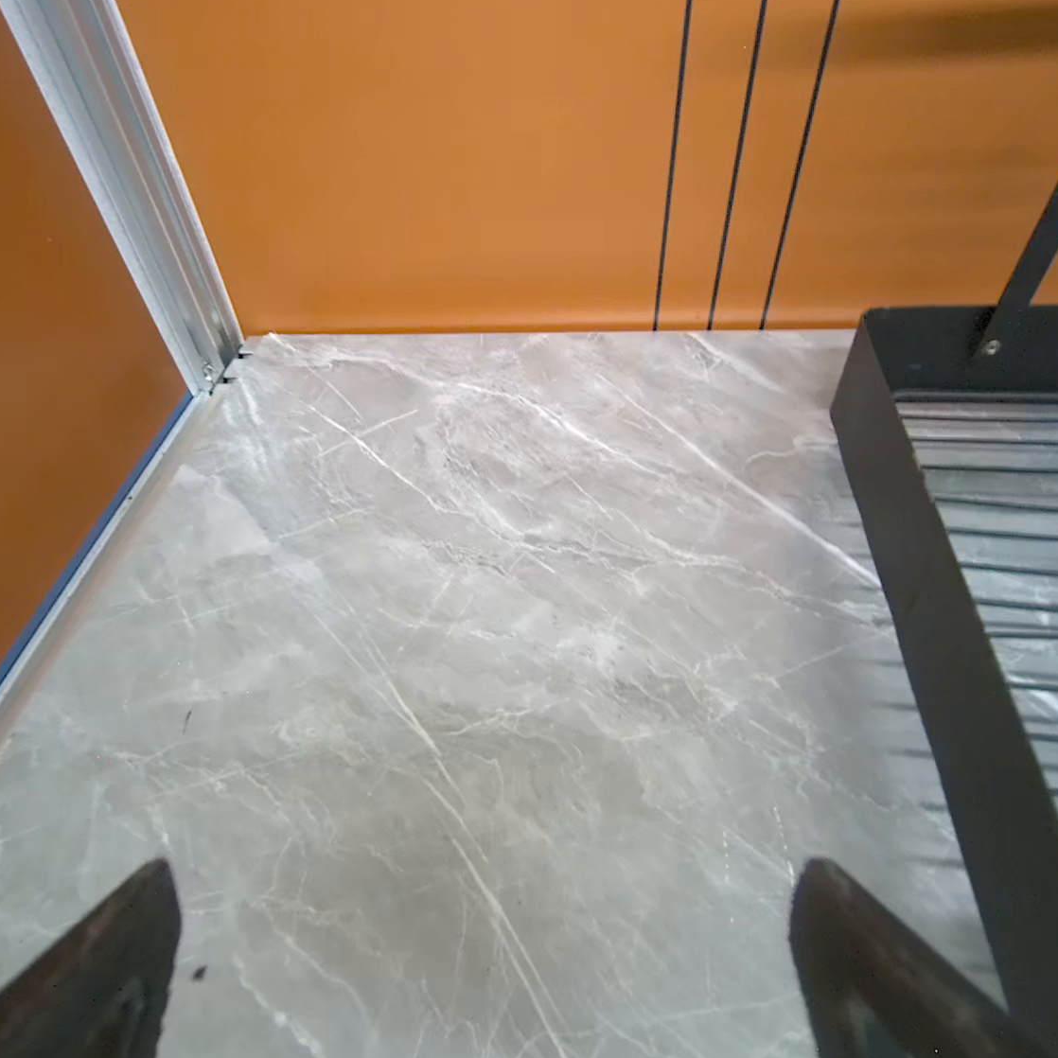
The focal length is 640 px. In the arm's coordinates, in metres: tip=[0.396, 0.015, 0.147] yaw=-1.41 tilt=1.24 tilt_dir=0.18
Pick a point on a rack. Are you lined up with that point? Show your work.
Rack: at (919, 568)
Going straight down, the gripper lands at: (524, 1044)
Error right in the picture ≈ 0.144 m
Error up in the picture ≈ 0.115 m
Picture right, in the arm's axes = (cos(yaw), sin(yaw)) = (cos(-1.41), sin(-1.41)) = (0.160, -0.987)
Picture up, in the arm's axes = (-sin(yaw), cos(yaw)) = (0.987, 0.160)
Move = error right · picture right + error up · picture up = 0.144 · (0.160, -0.987) + 0.115 · (0.987, 0.160) = (0.137, -0.124) m
Target = tip + move = (0.396, 0.015) + (0.137, -0.124) = (0.533, -0.109) m
Distance to move = √(0.137² + (-0.124)²) = 0.185 m
Lined up (within 0.02 m)? 0.185 ≥ 0.02, so no
